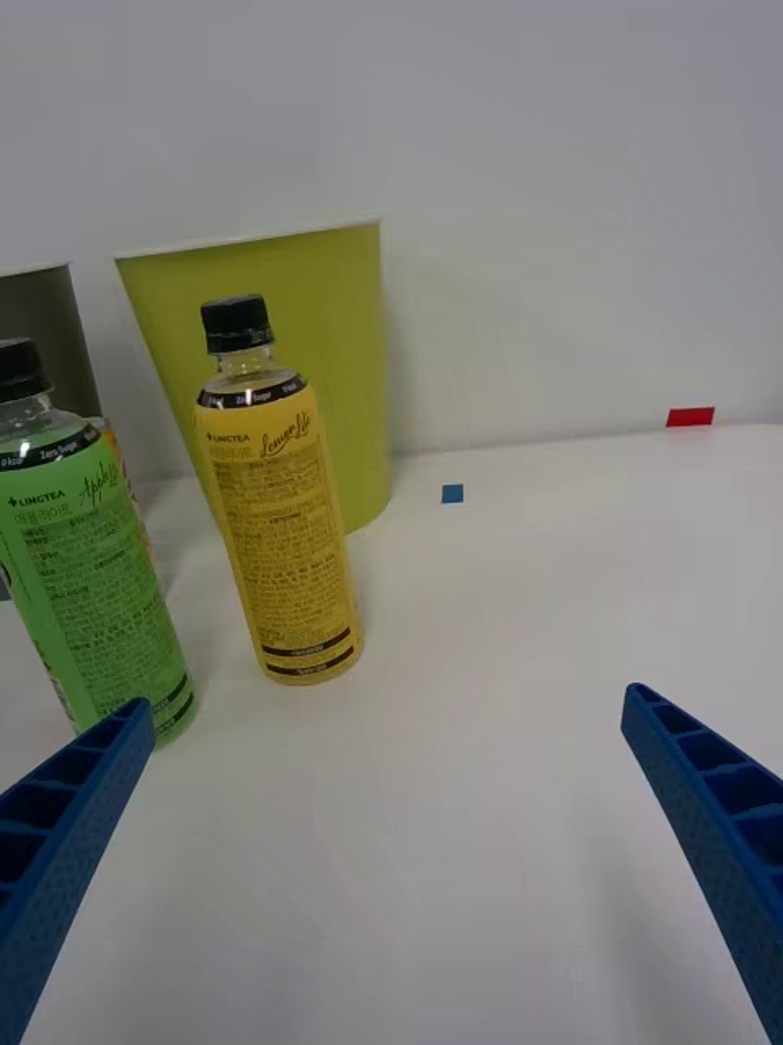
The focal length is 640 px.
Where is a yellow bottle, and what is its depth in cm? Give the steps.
Position in the image: (278, 523)
Edge pixels: (233, 299), (310, 683)
Size in pixels = √((310 - 233)² + (683 - 299)²) = 392 px
True size ≈ 20.6 cm
Distance = focal length · true size / size in pixels = 640 · 20.6 / 392 = 33.6 cm
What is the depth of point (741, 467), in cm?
54.9
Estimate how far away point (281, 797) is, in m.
0.297
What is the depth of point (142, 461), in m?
0.689
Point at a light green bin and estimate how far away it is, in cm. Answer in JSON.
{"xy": [309, 294], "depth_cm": 42.2}
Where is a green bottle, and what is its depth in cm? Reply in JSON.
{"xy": [88, 588], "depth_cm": 28.3}
